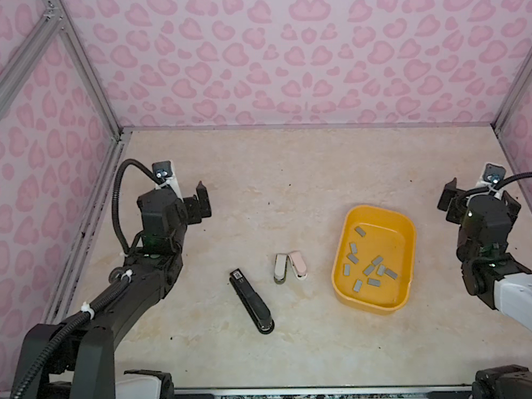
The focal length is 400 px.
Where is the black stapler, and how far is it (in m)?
(257, 308), 0.848 m
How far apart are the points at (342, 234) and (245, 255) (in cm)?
23.9
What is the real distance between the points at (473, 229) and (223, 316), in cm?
54.1
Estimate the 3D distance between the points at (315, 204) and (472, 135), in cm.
55.3
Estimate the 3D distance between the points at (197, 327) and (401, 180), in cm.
64.0
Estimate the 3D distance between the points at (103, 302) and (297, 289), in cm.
48.6
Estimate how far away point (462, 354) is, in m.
0.82
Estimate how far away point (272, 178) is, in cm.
111.1
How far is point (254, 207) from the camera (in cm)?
105.5
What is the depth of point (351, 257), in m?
0.96
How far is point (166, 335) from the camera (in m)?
0.85
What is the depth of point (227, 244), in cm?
98.8
